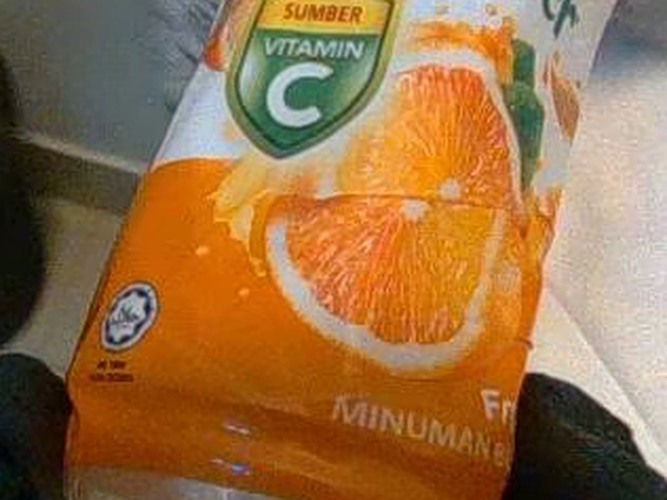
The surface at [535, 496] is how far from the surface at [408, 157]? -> 3.6 centimetres
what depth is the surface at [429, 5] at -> 10.0 centimetres
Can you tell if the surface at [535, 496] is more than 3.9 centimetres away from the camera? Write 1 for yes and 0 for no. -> 1
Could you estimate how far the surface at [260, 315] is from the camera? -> 8.5 centimetres
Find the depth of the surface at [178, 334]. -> 8.6 centimetres
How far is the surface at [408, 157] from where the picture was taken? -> 9.2 centimetres
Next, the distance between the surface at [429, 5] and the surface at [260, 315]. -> 4.0 centimetres
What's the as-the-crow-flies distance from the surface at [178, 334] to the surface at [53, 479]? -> 1.9 centimetres
